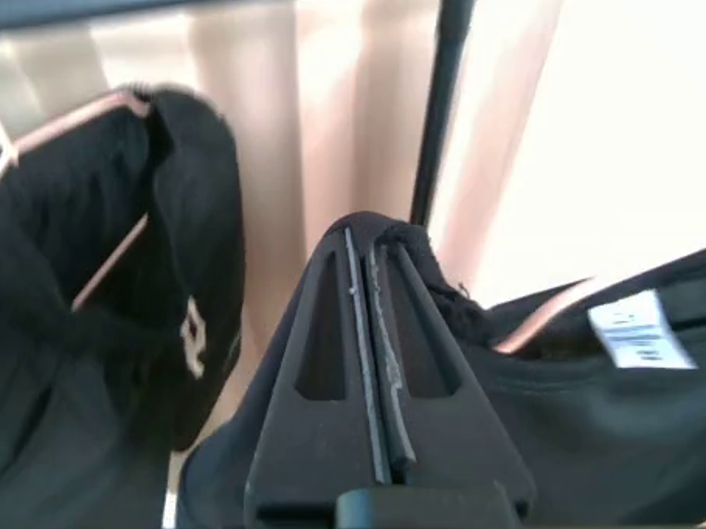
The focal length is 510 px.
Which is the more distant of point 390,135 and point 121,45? point 390,135
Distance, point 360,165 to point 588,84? 11.9 inches
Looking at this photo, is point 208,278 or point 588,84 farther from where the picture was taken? point 588,84
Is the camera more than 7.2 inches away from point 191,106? yes
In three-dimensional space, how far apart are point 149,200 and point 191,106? 3.6 inches
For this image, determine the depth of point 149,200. 17.1 inches
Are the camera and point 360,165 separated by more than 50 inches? no
